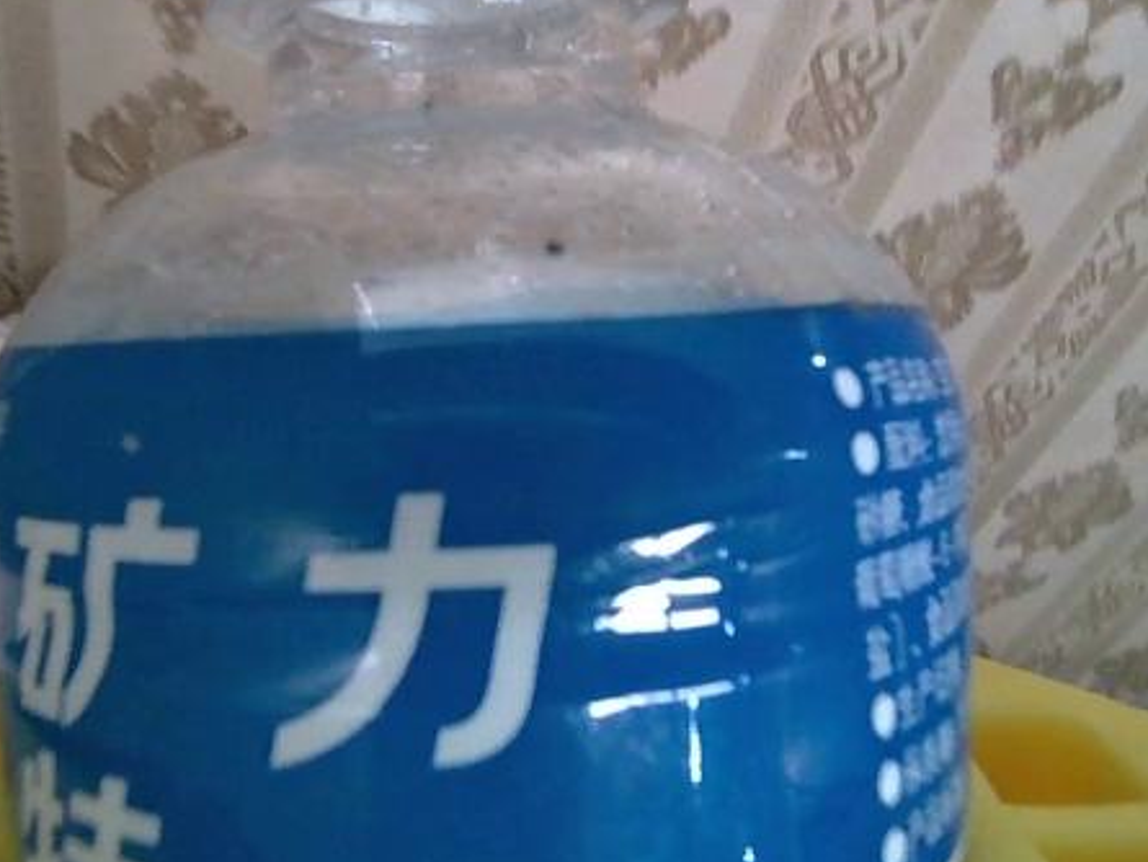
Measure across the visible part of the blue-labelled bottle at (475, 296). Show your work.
Real size ≈ 6.2 cm
Edge pixels: (37, 296), (914, 296)
Size in pixels = 914 - 37 = 877 px
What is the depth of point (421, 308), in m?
0.059
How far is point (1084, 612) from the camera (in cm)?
55.1
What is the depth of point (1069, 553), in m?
0.512
